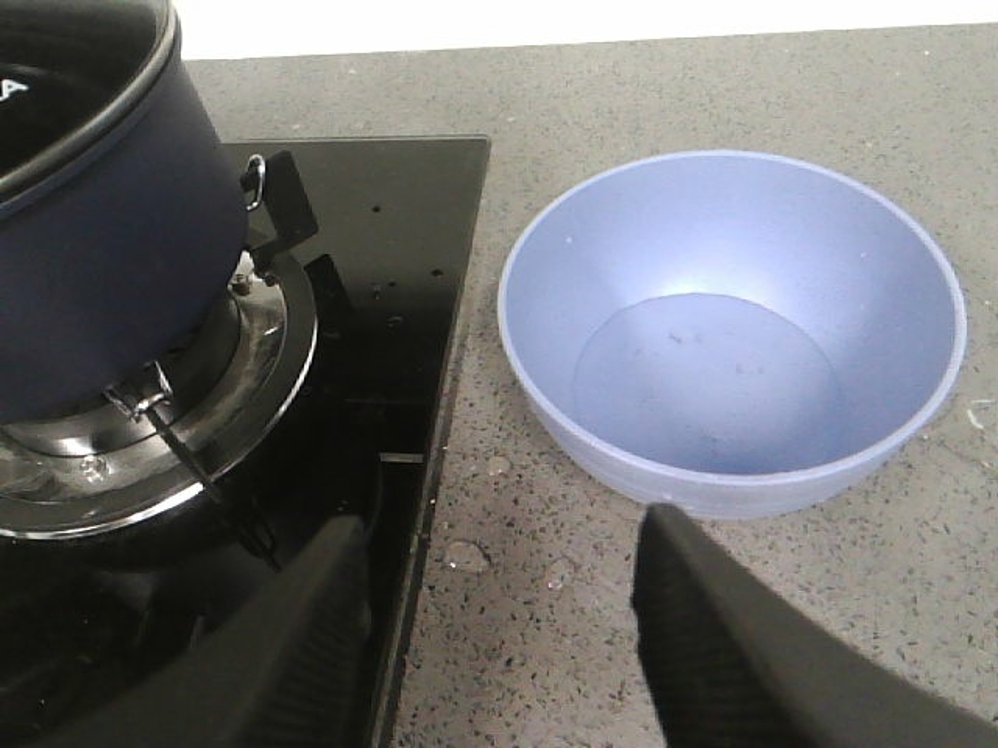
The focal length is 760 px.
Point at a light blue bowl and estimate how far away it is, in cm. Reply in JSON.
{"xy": [733, 328], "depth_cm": 32.5}
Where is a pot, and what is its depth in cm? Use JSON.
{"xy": [122, 209], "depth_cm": 23.6}
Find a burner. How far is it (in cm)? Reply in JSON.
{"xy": [91, 471], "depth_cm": 31.1}
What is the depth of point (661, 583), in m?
0.101
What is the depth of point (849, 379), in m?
0.288
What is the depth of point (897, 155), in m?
0.397
